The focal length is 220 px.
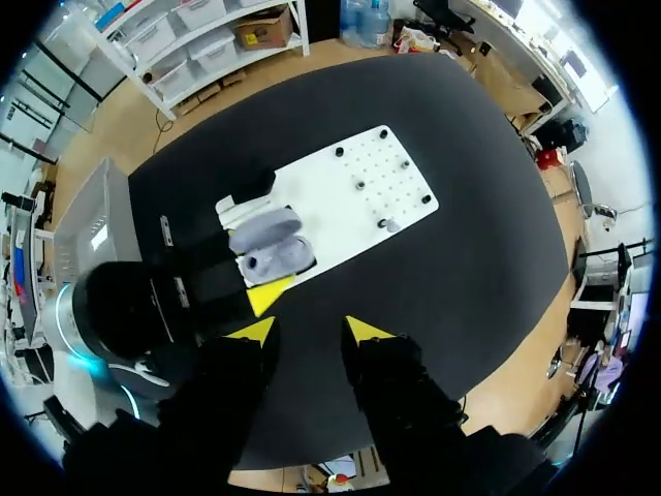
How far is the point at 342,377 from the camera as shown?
265mm

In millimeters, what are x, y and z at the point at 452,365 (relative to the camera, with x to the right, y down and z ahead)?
(215, 198, 258)

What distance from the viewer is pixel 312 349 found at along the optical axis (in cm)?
27.2

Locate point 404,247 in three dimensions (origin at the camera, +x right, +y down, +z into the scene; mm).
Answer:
(119, 9, 286)

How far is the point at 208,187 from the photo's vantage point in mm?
310

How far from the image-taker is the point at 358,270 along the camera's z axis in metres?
0.284

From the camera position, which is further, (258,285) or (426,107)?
(426,107)

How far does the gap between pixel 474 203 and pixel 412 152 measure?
0.440 feet

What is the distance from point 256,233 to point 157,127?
1879mm

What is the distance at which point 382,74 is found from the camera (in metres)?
0.328

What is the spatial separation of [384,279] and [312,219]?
12.6cm

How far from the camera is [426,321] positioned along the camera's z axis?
0.888 ft

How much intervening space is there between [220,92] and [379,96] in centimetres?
148.4

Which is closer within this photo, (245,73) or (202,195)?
(202,195)

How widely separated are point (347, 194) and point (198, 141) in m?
0.284

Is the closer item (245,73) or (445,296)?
(445,296)

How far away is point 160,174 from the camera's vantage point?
32.0 centimetres

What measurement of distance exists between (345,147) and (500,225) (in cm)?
30.0

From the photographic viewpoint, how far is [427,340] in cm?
26.7

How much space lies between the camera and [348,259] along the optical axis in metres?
0.286

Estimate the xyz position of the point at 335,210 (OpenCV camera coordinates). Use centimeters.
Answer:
(2.3, -4.1, 29.1)

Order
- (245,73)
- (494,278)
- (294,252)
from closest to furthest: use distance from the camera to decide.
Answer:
(294,252) → (494,278) → (245,73)

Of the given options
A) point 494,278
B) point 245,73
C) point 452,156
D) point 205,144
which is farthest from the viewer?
point 245,73
